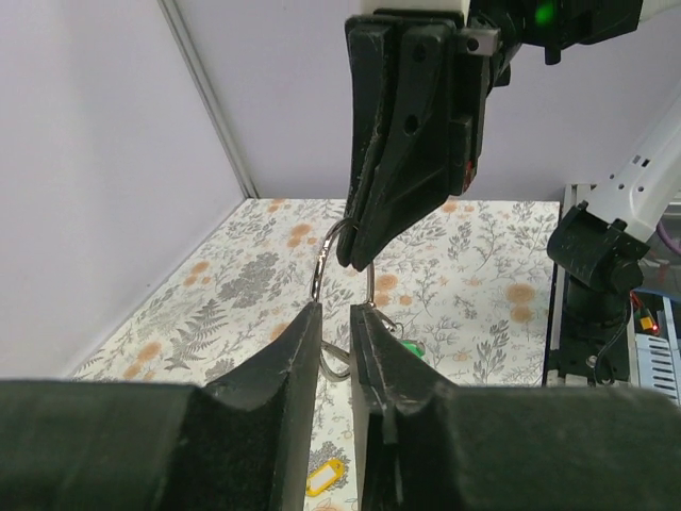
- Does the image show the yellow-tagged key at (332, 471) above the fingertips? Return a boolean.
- false
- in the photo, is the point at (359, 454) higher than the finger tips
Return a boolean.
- false
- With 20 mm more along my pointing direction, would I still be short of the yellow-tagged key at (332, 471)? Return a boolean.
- true
